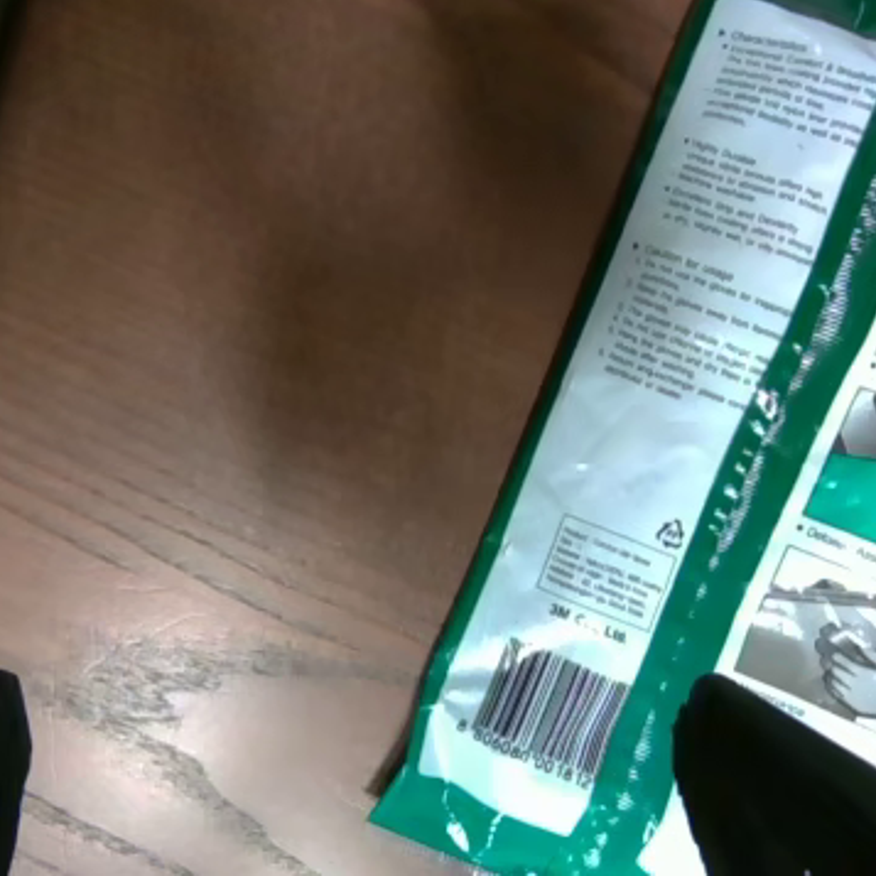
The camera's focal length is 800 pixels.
Input: Would the hand remain short of the packet at 850,283 following a 7 centimeters forward move along its axis? Return a boolean.
Output: true
Input: L/R offset to the packet at 850,283 from the tips (centimetres)?
Output: right by 13.7
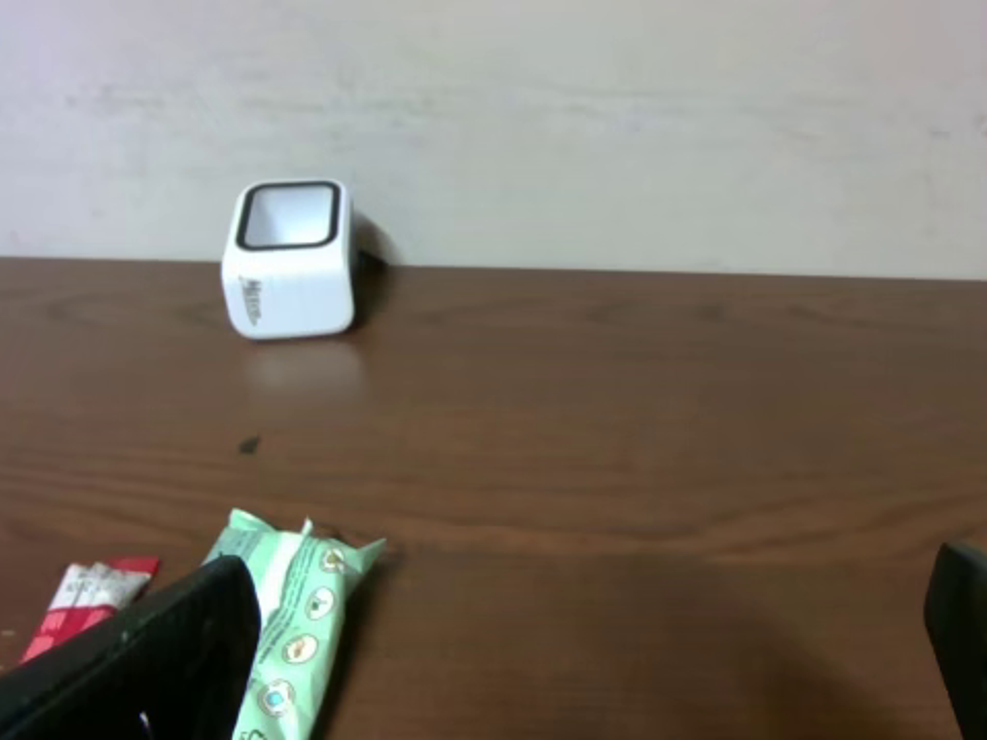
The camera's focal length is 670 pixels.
Input: Would the hand remain short of the pale green packet following a 30 centimeters forward move along its axis? Return a boolean.
Output: false
Input: L/R offset to the pale green packet from the tips (centimetres)?
Output: left by 11.0
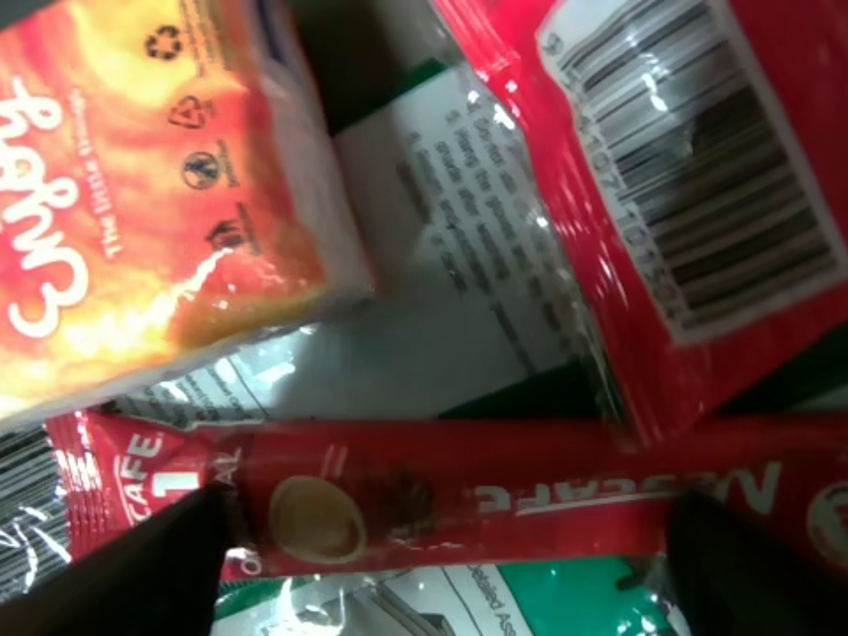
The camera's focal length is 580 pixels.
Input: L/R offset to the barcode at 730,237 from the tips (centimetres)?
Output: right by 3.5
